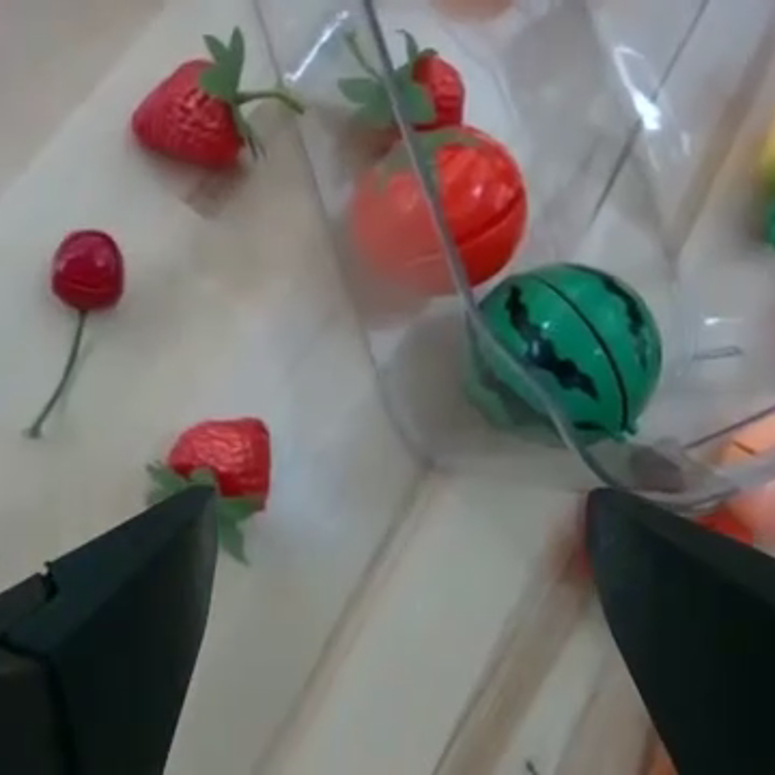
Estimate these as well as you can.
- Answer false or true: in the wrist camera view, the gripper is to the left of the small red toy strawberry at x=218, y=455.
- false
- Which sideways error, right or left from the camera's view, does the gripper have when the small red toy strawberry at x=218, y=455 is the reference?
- right
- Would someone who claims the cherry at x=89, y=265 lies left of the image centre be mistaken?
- no
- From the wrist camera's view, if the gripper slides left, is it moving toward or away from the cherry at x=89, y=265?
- toward
